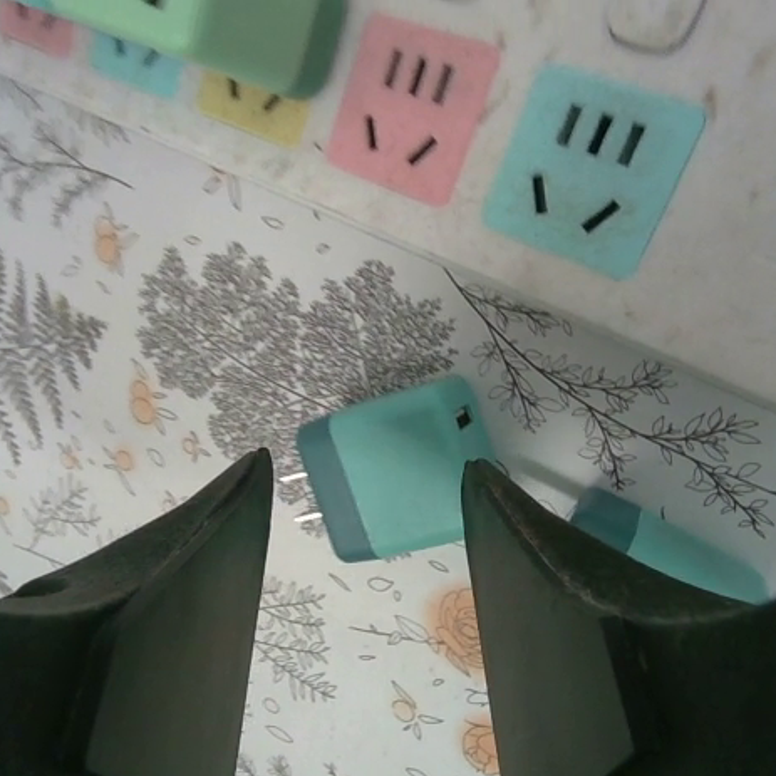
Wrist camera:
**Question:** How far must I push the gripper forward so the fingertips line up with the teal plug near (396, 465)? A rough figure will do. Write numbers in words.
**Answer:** one centimetre

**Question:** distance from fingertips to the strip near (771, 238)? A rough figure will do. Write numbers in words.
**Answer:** nine centimetres

